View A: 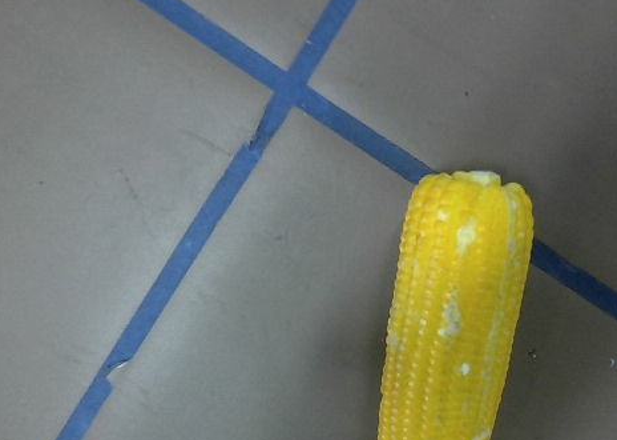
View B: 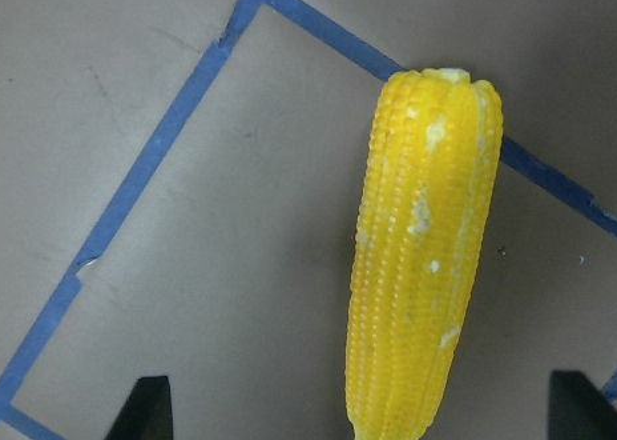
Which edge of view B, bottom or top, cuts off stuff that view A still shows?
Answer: Top.
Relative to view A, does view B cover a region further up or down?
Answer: Down.
